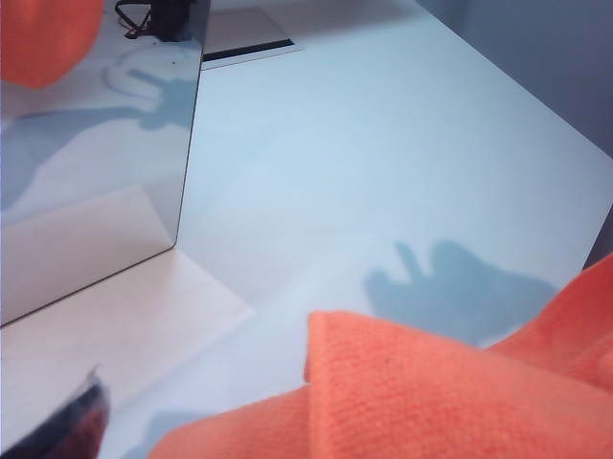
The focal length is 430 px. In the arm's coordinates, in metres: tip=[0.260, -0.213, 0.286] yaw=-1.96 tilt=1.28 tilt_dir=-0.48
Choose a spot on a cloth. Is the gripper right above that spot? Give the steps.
Cloth: at (48, 33)
Spot straight below the gripper: below the image
Gap right in the image ~ -0.110 m
Gap up in the image ~ 0.155 m
Image right, in the arm's axes = (cos(yaw), sin(yaw)) = (cos(-1.96), sin(-1.96)) = (-0.379, -0.925)
Image up, in the arm's axes = (-sin(yaw), cos(yaw)) = (0.925, -0.379)
Move = gap right * image right + gap up * image up = -0.110 * (-0.379, -0.925) + 0.155 * (0.925, -0.379) = (0.185, 0.043) m
New position = tip + move = (0.260, -0.213) + (0.185, 0.043) = (0.445, -0.170) m
Length of the move = sqrt(0.185**2 + 0.043**2) = 0.190 m
Lined up (within 0.02 m)? 0.190 >= 0.02, so no
